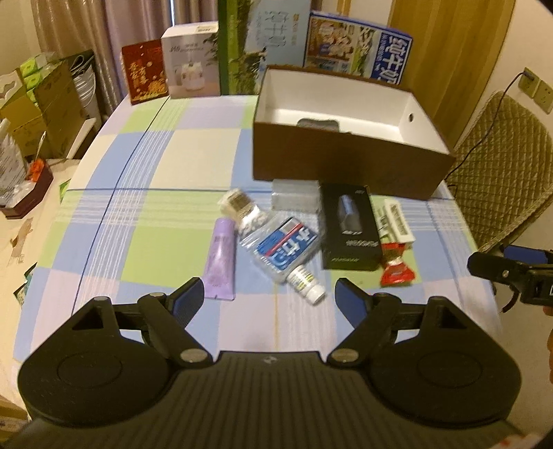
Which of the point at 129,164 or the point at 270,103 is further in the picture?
the point at 270,103

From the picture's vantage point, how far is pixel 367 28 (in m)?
0.47

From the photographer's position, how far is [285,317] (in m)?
0.30

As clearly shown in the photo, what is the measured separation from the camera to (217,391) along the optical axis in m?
0.05

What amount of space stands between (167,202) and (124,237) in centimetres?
9.1

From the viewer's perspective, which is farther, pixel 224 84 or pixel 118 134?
pixel 224 84

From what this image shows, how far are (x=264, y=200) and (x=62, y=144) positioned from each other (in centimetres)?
112.8

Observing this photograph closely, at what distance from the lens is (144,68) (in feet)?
1.67

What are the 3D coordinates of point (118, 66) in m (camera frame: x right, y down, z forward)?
(-0.955, -0.966, 1.203)

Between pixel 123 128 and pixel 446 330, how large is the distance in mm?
657

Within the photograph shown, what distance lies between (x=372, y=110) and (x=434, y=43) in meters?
0.40

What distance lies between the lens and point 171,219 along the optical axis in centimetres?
38.1

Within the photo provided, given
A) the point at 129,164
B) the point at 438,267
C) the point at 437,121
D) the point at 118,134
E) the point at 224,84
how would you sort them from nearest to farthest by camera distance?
the point at 438,267
the point at 129,164
the point at 118,134
the point at 224,84
the point at 437,121

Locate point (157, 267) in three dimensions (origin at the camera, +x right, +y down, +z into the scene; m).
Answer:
(-0.157, 0.067, 0.332)

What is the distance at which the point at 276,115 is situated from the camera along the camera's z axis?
55.5 cm

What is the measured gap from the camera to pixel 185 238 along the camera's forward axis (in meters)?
0.36

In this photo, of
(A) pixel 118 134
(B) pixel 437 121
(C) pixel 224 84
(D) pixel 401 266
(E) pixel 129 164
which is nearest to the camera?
(D) pixel 401 266

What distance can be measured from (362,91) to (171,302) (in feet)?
1.89

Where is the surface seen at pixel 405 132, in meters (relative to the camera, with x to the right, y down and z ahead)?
(0.324, -0.206, 0.528)

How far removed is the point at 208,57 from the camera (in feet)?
1.66

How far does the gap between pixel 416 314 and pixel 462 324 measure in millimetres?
20

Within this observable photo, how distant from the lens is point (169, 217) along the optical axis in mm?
383
